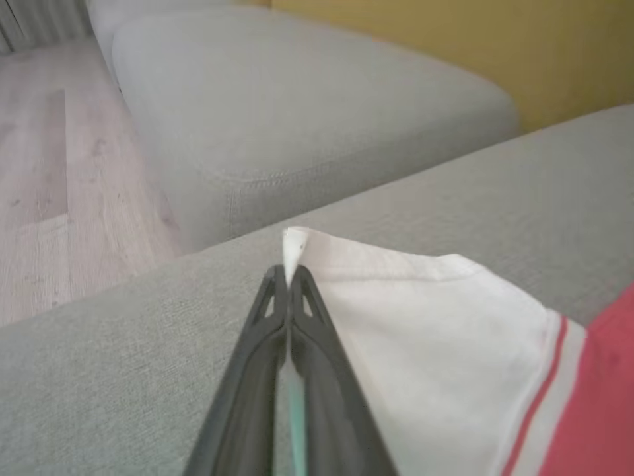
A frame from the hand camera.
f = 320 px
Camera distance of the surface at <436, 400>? About 139 millimeters.
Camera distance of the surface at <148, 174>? About 964 millimeters.
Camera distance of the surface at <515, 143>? About 380 millimeters.
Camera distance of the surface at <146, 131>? About 620 millimeters.
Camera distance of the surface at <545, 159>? About 328 millimeters.
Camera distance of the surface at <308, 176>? About 386 millimeters.
